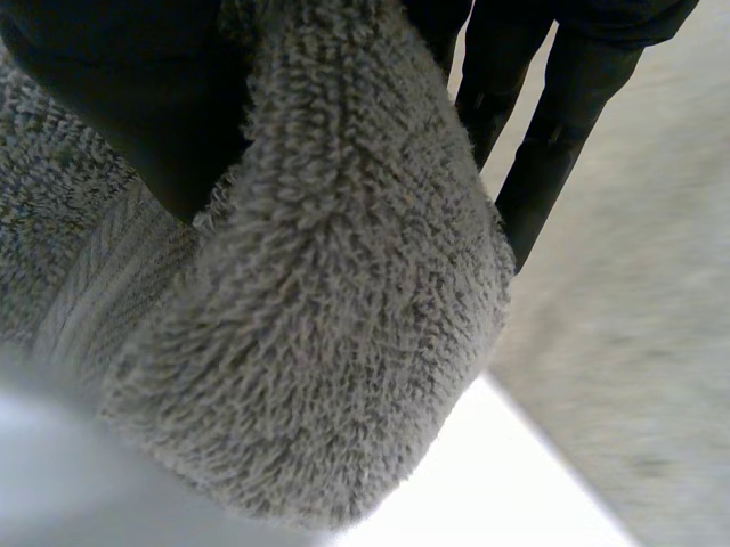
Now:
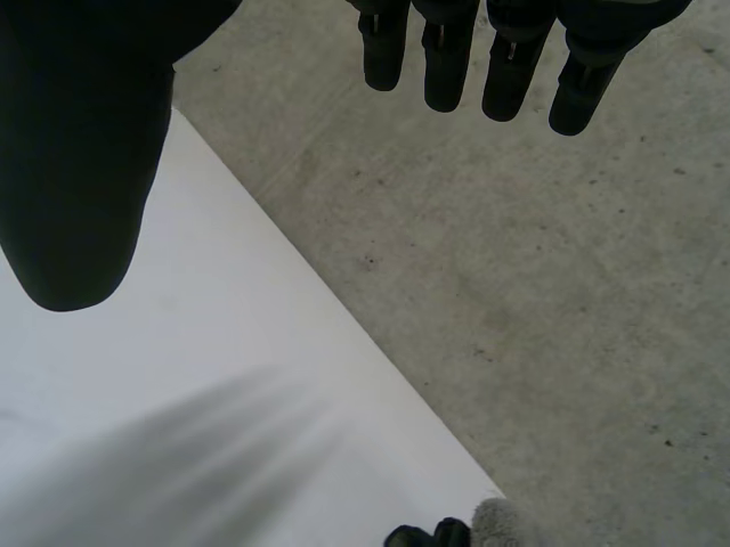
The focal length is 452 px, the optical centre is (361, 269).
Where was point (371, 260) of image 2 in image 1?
[654, 461]
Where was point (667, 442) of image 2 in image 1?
out of view
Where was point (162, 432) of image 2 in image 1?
out of view
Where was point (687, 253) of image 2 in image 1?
out of view
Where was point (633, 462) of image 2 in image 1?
out of view
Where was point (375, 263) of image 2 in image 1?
[663, 467]
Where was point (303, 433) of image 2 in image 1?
out of view
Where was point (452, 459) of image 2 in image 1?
out of view
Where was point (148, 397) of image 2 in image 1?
out of view
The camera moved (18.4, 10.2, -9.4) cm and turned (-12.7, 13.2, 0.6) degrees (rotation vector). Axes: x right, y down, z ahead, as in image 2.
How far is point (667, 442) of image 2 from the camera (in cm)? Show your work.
Match in image 1: out of view, so can't triangulate
Depth ≈ 55.8 cm
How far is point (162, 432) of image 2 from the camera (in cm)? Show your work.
Match in image 1: out of view, so can't triangulate
Depth ≈ 26.5 cm
